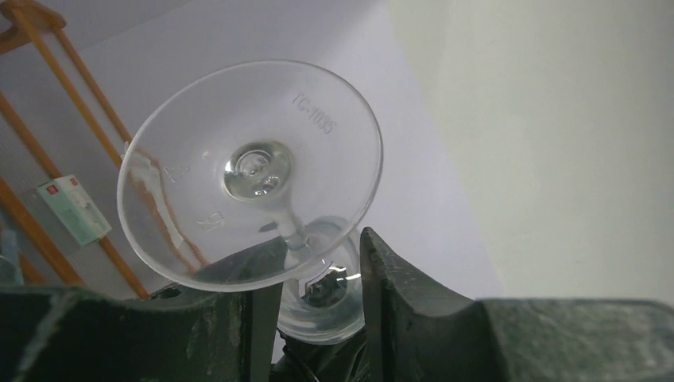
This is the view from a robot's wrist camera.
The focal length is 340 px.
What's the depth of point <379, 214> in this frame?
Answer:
81.2 cm
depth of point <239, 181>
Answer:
9.9 cm
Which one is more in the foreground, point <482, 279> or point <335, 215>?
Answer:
point <335, 215>
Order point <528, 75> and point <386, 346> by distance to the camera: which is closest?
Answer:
point <386, 346>
